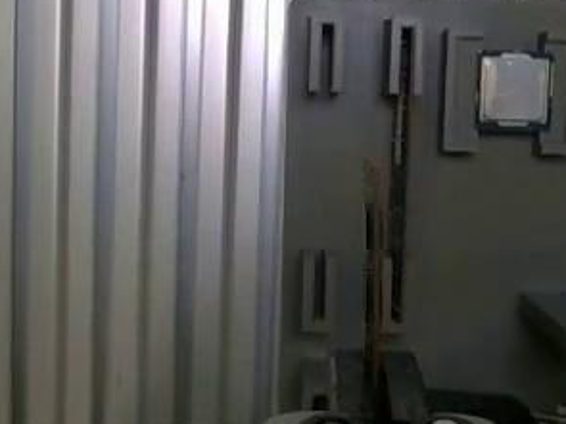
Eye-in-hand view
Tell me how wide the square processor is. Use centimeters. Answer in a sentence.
A grasp on the square processor requires a jaw opening of about 3.4 cm.
